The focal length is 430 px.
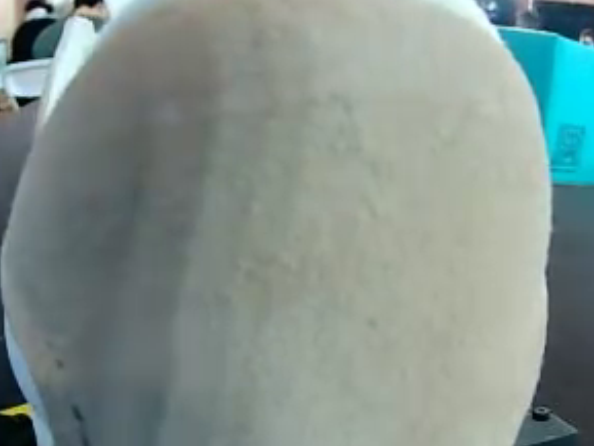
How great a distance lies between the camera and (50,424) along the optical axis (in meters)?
0.04

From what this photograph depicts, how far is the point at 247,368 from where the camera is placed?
0.04 m

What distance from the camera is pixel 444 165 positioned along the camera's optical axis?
0.05 metres

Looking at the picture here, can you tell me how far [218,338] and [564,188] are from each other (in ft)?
1.38

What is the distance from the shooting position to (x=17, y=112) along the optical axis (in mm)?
603

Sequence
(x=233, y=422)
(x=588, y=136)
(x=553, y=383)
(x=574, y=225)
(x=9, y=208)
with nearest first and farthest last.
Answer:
(x=233, y=422) < (x=553, y=383) < (x=9, y=208) < (x=574, y=225) < (x=588, y=136)

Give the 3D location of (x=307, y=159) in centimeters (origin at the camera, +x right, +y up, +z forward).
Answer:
(0.1, 0.6, 4.2)

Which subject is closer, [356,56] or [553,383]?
[356,56]

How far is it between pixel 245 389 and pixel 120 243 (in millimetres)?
20

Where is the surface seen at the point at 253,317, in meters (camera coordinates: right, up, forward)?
(-0.004, -0.009, 0.042)

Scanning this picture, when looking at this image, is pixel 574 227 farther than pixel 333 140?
Yes

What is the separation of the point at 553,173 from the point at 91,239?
1.397 ft

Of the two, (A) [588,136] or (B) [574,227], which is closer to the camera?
(B) [574,227]

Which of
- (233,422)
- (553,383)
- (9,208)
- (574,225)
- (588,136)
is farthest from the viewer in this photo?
(588,136)

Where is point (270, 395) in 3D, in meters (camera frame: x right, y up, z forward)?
(-0.002, -0.017, 0.041)

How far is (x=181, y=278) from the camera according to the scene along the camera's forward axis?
4.2 cm

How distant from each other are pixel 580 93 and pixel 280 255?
41.5cm

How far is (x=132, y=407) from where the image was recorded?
42mm

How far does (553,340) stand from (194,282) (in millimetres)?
188

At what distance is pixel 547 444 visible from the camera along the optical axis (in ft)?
0.22

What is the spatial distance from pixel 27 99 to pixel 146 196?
1.99m

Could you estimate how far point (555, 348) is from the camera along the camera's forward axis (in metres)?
0.16

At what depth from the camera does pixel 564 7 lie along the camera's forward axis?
13.187 feet
